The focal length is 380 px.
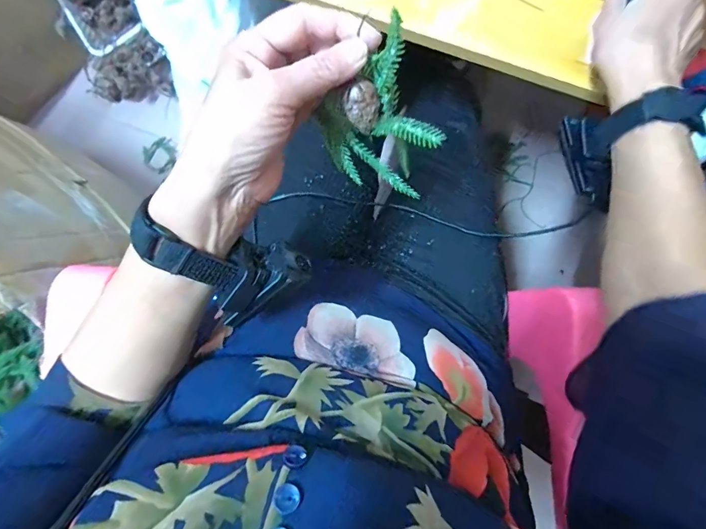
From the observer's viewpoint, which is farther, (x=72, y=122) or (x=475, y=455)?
(x=72, y=122)

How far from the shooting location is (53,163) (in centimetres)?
59.9

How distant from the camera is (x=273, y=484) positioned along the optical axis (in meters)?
0.187

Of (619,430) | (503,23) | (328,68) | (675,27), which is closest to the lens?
(328,68)

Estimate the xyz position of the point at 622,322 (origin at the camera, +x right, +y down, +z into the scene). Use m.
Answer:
(0.180, 0.038, 0.253)

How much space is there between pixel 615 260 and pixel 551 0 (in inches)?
11.05

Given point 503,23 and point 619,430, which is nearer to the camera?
point 619,430

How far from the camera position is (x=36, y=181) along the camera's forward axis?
0.527m

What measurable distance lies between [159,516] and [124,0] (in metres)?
1.136

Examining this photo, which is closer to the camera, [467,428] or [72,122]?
[467,428]

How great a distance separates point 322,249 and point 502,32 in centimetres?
29.2

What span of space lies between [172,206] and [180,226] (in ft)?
0.038

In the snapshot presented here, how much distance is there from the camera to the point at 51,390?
24.9 cm

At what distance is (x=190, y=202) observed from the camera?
20.6cm

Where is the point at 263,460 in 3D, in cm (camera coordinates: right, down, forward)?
(-4.4, 9.7, 19.3)

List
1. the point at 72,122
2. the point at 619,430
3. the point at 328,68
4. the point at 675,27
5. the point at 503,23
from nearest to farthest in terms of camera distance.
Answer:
the point at 328,68 < the point at 619,430 < the point at 675,27 < the point at 503,23 < the point at 72,122

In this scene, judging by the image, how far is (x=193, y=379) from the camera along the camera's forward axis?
282 mm

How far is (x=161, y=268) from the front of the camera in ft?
0.746

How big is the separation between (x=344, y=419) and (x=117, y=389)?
0.150 m

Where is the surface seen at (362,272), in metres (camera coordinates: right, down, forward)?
(0.010, 0.009, 0.415)

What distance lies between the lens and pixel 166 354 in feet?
0.859

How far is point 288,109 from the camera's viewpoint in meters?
0.197

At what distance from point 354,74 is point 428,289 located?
0.261 meters
